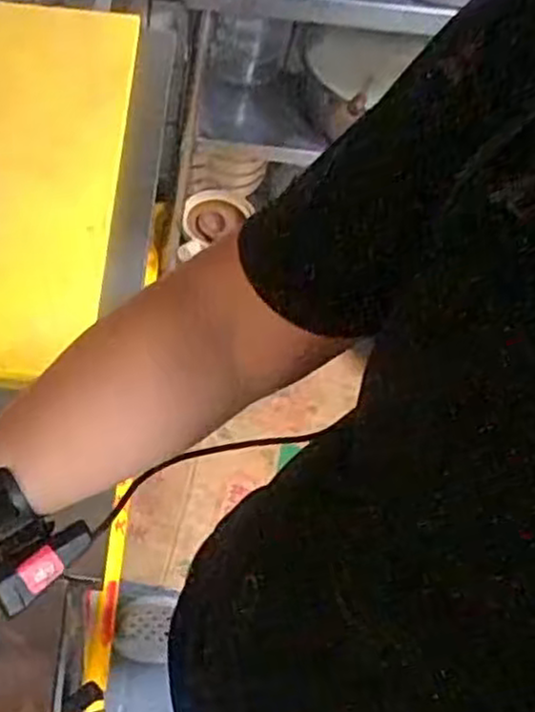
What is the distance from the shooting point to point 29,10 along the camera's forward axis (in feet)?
3.305

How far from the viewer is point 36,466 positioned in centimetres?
41.7

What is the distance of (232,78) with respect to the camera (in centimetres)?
148.2

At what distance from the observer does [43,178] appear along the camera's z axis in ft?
2.937

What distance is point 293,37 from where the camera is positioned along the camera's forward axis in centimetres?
144.8

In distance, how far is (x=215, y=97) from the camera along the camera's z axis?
149.7 centimetres

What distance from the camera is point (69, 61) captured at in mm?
975

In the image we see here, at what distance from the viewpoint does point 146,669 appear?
1.254m
